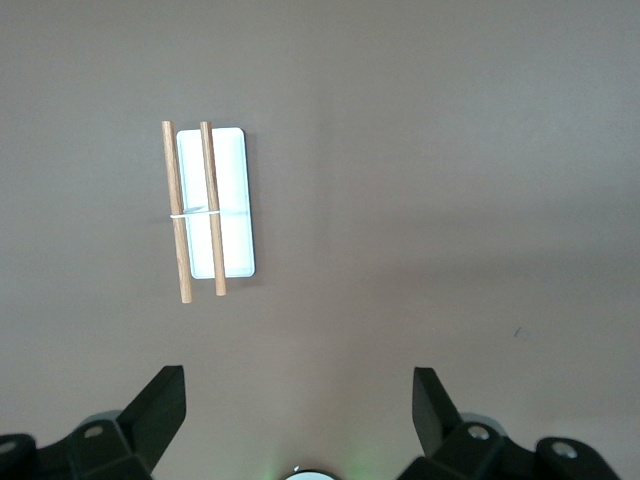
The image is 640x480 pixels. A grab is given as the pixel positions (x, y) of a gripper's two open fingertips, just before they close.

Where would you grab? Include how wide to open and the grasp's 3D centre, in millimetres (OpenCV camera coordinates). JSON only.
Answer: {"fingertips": [[187, 212], [230, 210]], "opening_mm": 63, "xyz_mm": [-167, -48, 567]}

